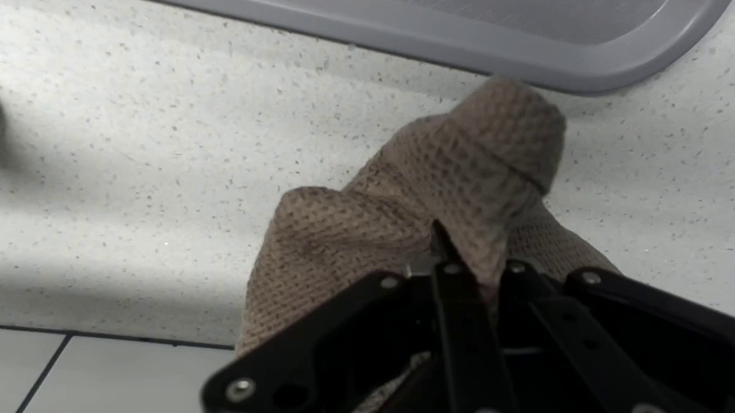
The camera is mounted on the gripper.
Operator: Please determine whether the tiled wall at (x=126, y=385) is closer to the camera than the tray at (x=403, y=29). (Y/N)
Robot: N
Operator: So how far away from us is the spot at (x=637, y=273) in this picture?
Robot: 13 inches
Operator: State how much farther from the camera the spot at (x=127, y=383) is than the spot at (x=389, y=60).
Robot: 4 inches
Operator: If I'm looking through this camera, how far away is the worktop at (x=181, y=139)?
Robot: 11 inches
